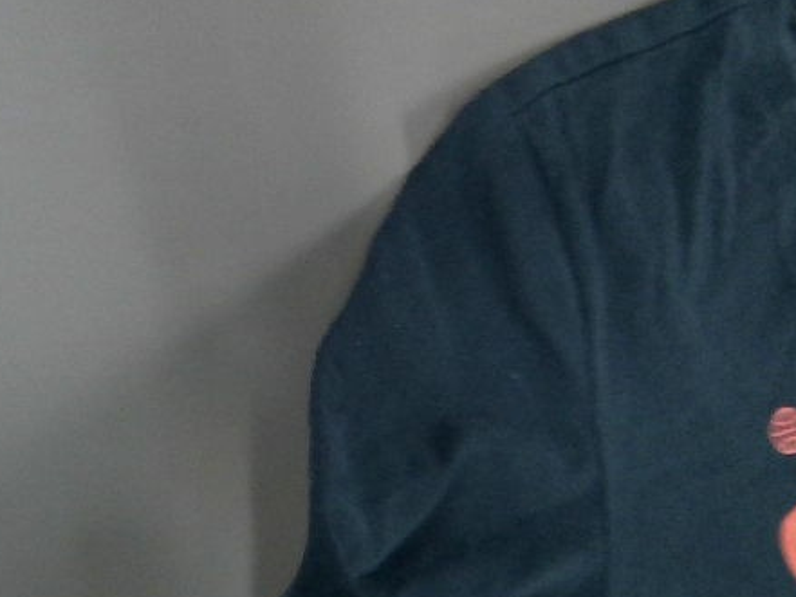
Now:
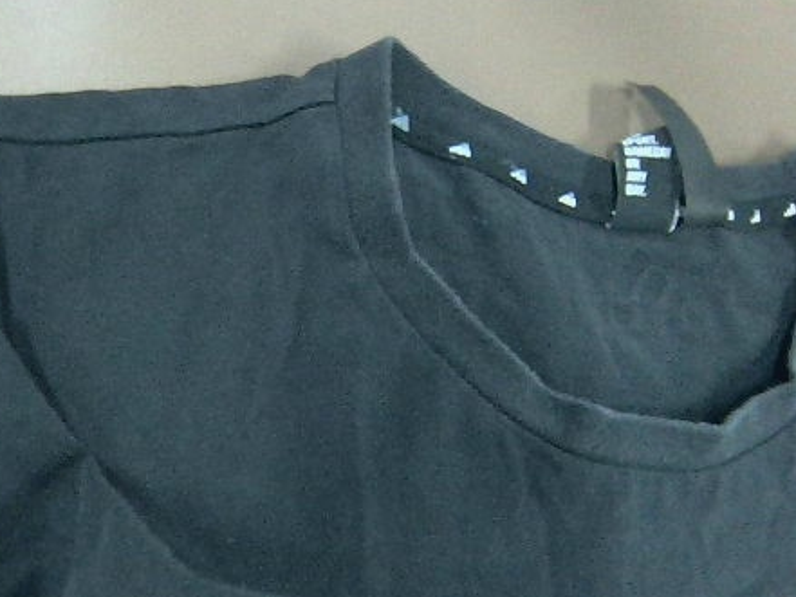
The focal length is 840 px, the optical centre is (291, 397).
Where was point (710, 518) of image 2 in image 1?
out of view
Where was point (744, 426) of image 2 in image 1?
out of view
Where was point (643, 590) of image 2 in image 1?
out of view
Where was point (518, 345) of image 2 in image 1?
out of view
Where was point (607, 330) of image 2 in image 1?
out of view
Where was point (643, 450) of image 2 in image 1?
out of view
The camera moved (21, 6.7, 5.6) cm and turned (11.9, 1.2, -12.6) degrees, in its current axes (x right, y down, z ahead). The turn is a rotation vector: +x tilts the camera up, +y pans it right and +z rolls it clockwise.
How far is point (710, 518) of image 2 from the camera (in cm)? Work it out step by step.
In image 1: out of view, so can't triangulate
Depth by eye ~ 27.4 cm
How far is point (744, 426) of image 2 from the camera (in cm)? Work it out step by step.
In image 1: out of view, so can't triangulate
Depth by eye ~ 28.3 cm
